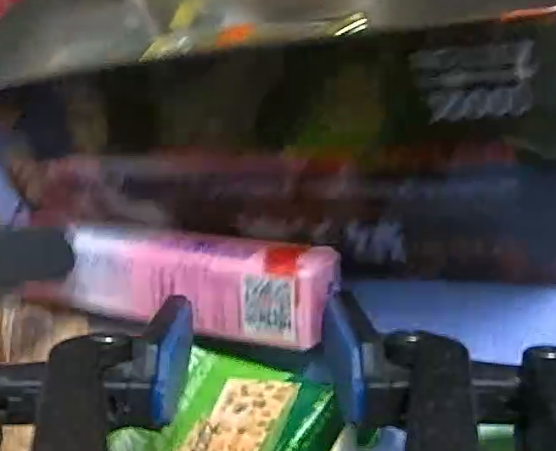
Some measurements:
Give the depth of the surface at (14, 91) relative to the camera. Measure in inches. Approximately 7 in.
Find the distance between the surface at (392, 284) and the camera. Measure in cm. Roughly 18 cm from the viewpoint.
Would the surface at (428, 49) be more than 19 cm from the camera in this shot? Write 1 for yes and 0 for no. 0
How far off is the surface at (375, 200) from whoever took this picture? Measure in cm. Maybe 16 cm.
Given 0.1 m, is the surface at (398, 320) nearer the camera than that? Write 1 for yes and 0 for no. 0
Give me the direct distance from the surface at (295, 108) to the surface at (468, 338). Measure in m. Straight line: 0.07 m.
